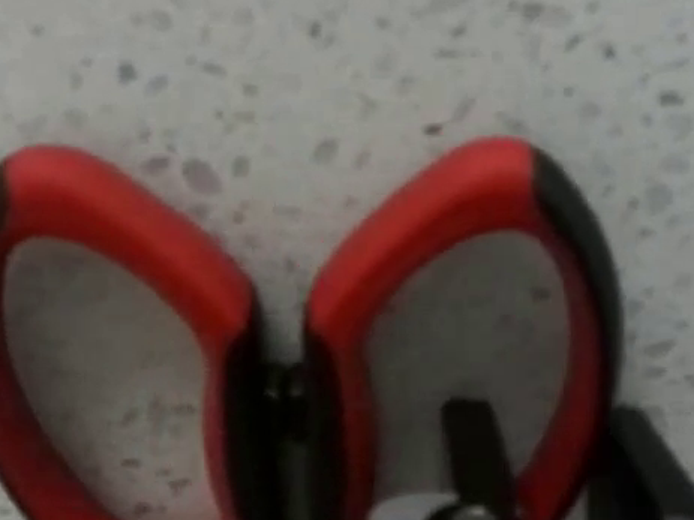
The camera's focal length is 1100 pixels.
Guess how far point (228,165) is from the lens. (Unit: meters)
Around 0.147 meters.
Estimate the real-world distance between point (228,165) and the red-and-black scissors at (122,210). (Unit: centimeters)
Best guess: 1.6 centimeters.
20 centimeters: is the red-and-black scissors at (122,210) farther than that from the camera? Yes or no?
no
